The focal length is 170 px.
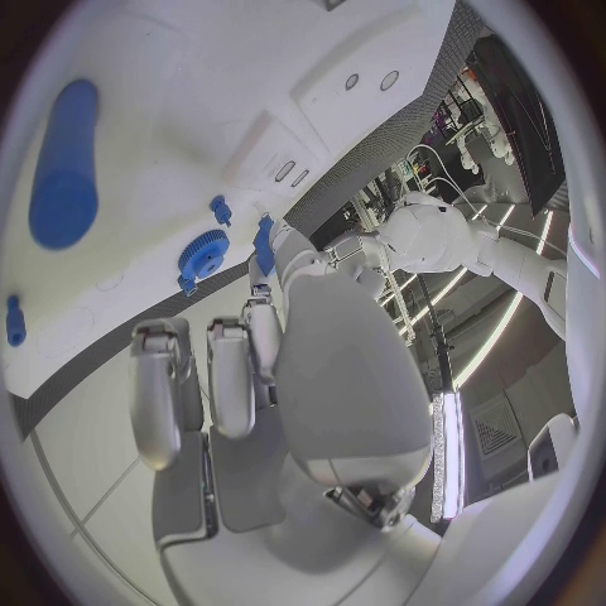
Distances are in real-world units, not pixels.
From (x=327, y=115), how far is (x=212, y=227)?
0.456 feet

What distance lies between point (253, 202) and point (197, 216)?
0.226ft

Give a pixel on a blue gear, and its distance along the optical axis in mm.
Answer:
(202, 253), 162 mm

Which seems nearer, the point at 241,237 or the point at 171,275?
the point at 171,275

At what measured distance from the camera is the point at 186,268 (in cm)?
15.8

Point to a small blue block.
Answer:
[264,244]

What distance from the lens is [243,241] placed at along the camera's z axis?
0.26 metres

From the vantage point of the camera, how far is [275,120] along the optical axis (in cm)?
9.1

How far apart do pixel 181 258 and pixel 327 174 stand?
0.24 meters

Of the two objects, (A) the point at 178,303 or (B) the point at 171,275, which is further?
(A) the point at 178,303

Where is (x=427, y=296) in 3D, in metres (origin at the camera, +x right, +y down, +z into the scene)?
(0.538, -0.025, 0.583)

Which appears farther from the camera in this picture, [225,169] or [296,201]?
[296,201]

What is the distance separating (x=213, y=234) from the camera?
16.1cm

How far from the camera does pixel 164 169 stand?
0.07 m

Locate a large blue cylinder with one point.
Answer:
[65, 166]

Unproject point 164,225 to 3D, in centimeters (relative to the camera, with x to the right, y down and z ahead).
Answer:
(-10.0, -4.8, 10.2)

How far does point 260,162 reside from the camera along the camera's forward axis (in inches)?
4.52

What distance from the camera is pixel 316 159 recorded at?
16.9cm

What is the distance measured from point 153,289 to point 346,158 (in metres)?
0.31

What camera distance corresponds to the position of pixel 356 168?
309 mm
